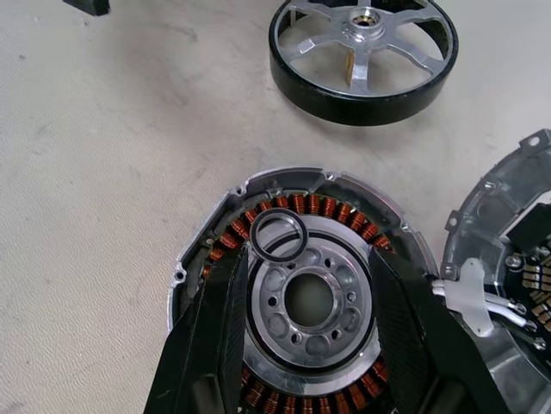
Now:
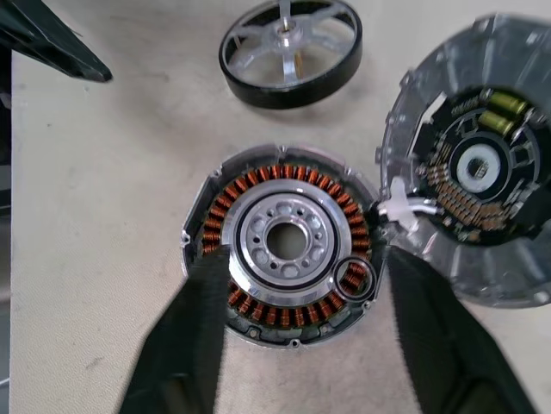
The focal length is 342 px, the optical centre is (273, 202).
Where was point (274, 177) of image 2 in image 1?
[310, 211]
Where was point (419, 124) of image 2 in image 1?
[532, 204]
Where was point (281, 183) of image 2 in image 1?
[317, 221]
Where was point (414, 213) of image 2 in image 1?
[490, 314]
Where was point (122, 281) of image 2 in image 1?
[77, 299]
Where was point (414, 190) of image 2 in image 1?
[496, 283]
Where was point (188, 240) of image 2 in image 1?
[182, 276]
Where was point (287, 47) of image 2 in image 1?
[359, 43]
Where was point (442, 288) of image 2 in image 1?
on the gripper
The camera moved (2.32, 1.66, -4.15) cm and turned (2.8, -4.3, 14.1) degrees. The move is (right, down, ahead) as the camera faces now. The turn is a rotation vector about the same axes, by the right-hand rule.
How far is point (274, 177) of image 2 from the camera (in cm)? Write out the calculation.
Same point in image 1: (310, 211)
Lens distortion: small
Without the rotation = (310, 211) rotated by (-2.8, 4.3, -14.1) degrees = (339, 215)
Shift in x = 339 - 274 = 65 px
Pixels from centre = 339 - 273 = 66 px
Depth = (focal length · move right - pixels from centre · move ahead) / shift = (342 · 2.32 - 66 · (-4.15)) / 65 = (793.44 - (-273.9)) / 65 = 1067.34 / 65 = 16.4 cm
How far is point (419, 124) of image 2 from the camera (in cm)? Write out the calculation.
Same point in image 1: (532, 204)
Lens distortion: small
Without the rotation = (532, 204) rotated by (-2.8, 4.3, -14.1) degrees = (568, 151)
Shift in x = 568 - 419 = 149 px
Pixels from centre = 568 - 273 = 295 px
Depth = (focal length · move right - pixels from centre · move ahead) / shift = (342 · 2.32 - 295 · (-4.15)) / 149 = (793.44 - (-1224.25)) / 149 = 2017.69 / 149 = 13.5 cm
